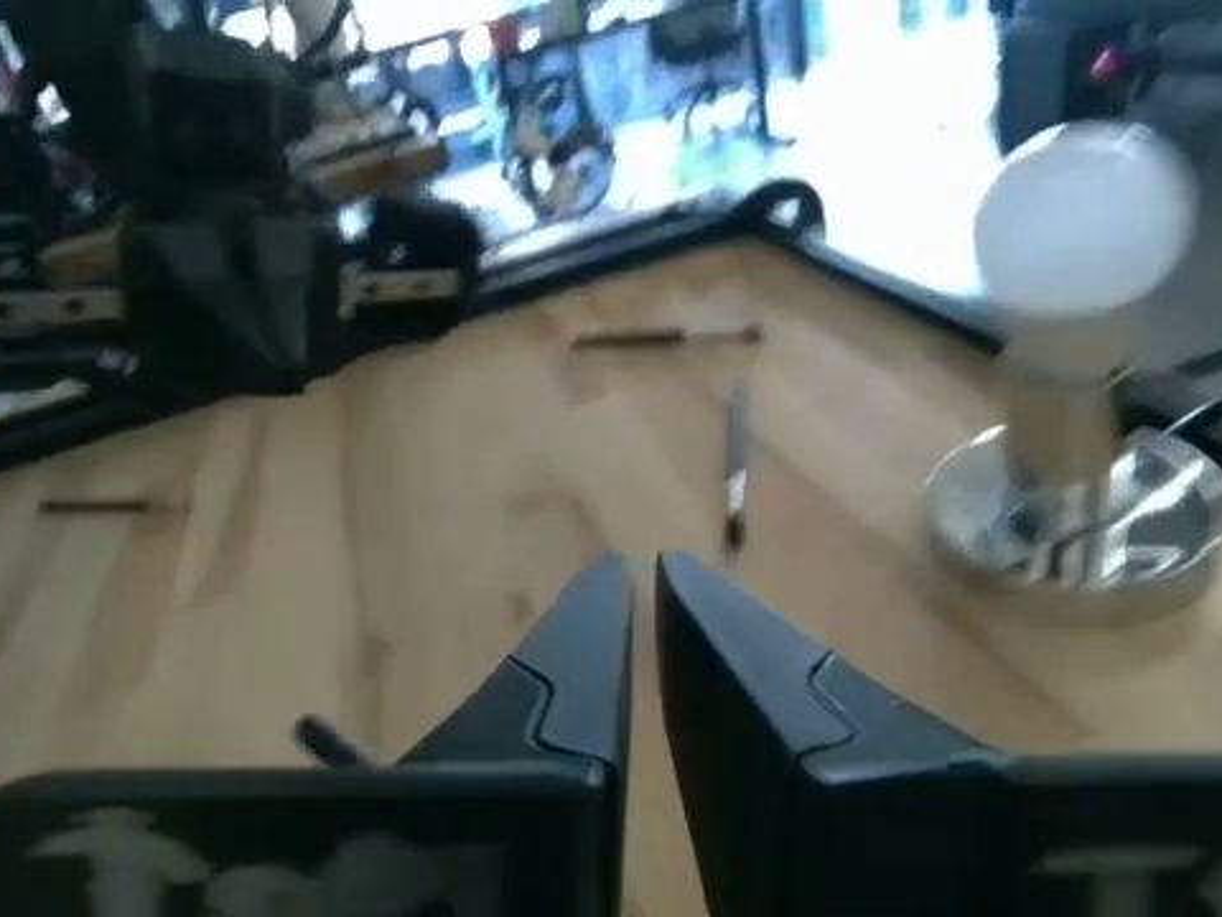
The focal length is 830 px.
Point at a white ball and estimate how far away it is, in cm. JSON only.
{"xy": [1085, 215], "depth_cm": 23.7}
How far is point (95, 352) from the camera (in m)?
0.272
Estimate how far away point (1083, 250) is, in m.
0.239
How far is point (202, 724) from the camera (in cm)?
33.9
